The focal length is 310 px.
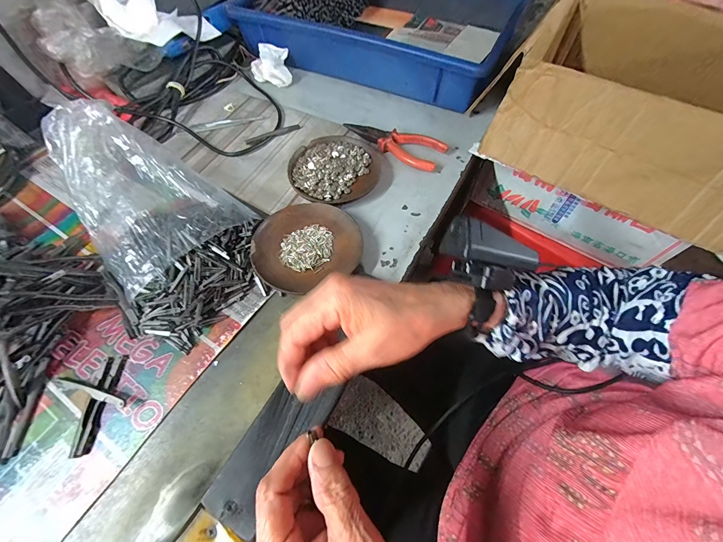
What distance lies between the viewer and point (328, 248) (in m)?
0.339

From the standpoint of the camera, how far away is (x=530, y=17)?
632 millimetres

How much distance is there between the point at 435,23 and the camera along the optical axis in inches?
23.74

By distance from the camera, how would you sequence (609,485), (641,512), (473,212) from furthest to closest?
(473,212) > (609,485) > (641,512)

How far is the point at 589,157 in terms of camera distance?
350mm

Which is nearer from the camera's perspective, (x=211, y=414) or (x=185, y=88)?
(x=211, y=414)

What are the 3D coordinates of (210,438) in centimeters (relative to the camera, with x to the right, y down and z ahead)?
(-12.5, 13.8, 25.6)

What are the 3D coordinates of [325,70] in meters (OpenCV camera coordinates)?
(-0.059, -0.330, 0.513)

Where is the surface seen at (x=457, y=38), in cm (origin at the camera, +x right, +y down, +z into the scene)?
(17.0, -41.2, 55.1)

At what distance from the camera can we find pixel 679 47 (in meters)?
0.422

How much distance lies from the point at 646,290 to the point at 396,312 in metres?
0.212

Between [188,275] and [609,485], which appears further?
[188,275]

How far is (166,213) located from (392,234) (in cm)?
24.1

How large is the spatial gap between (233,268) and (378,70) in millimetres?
372

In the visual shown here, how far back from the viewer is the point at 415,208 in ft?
1.236

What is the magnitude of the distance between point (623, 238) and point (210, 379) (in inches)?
21.23

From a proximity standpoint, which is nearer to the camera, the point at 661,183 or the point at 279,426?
the point at 279,426

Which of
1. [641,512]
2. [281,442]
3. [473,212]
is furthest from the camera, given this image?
[473,212]

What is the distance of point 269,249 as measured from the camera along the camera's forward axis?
333 millimetres

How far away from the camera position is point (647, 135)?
0.316 meters

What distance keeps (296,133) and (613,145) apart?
38.6 cm

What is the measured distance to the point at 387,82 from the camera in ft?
1.582

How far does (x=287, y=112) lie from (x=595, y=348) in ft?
1.602
